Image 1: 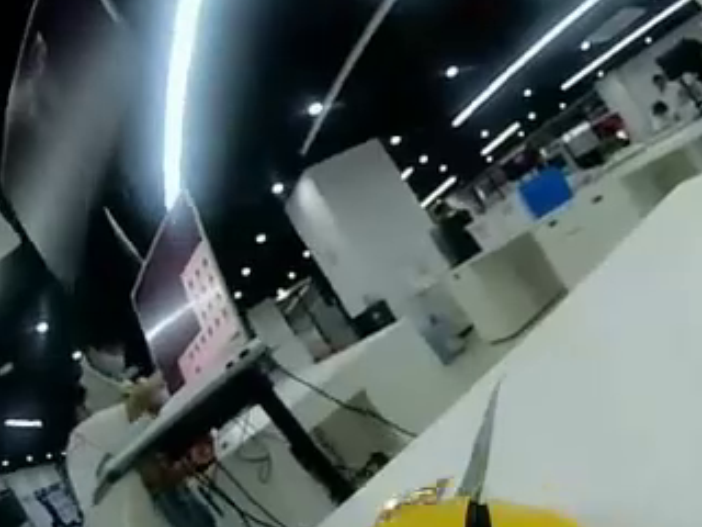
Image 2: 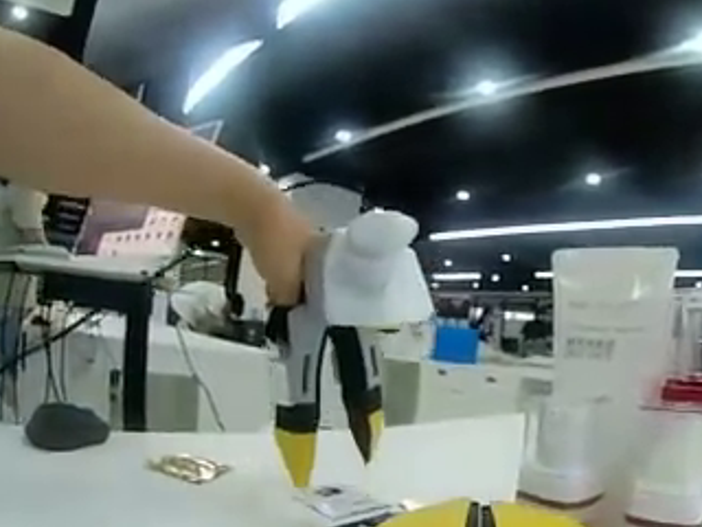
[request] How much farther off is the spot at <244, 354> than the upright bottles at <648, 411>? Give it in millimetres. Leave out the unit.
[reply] 1953
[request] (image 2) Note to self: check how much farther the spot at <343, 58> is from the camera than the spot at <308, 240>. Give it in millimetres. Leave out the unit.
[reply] 2891
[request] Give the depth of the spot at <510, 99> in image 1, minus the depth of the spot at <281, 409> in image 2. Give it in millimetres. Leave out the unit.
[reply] 4390
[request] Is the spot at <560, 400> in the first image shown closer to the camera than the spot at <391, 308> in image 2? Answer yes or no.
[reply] no
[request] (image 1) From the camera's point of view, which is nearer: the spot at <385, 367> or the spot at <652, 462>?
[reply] spot at <652, 462>
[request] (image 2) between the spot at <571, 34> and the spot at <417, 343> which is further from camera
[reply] spot at <417, 343>
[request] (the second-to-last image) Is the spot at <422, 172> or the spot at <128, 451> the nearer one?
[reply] spot at <128, 451>
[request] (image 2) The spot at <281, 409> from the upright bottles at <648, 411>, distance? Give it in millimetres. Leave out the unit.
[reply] 245
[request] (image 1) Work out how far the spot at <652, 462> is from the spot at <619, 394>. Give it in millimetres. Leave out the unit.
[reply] 102
